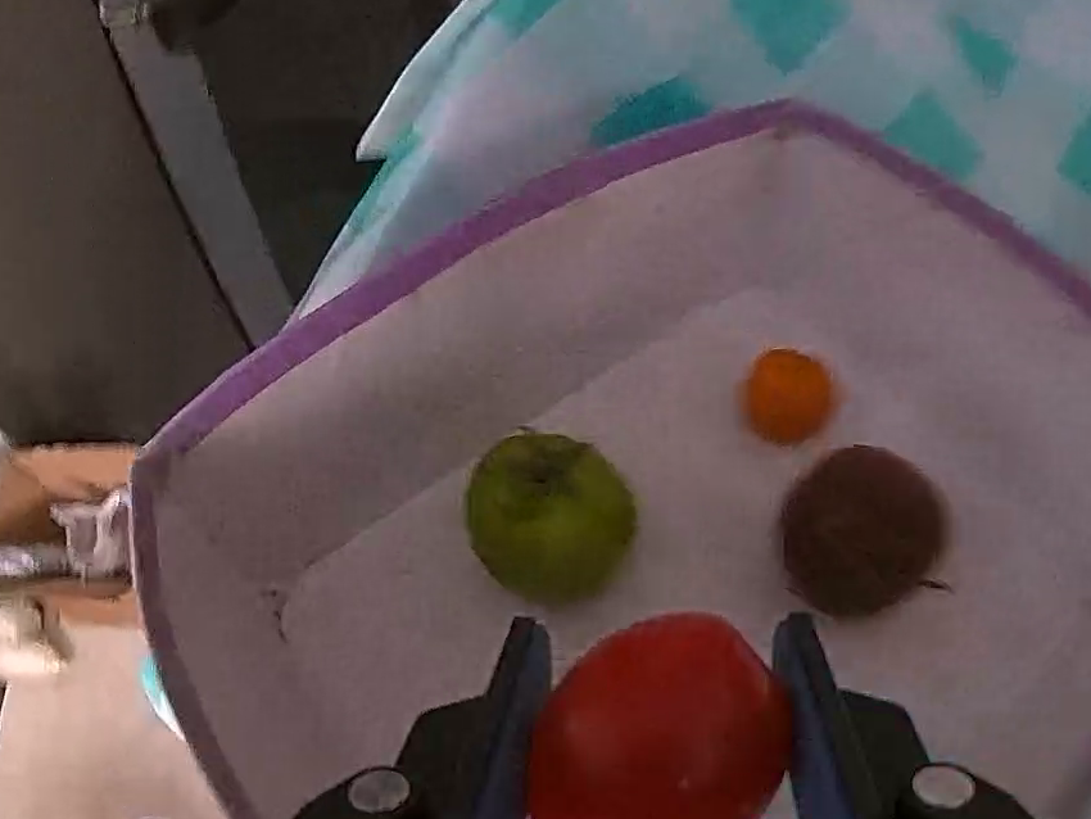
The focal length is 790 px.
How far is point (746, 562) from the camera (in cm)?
32.6
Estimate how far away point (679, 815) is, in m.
0.088
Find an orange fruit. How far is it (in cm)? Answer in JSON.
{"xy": [786, 393], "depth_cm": 34.2}
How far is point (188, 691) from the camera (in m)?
0.183
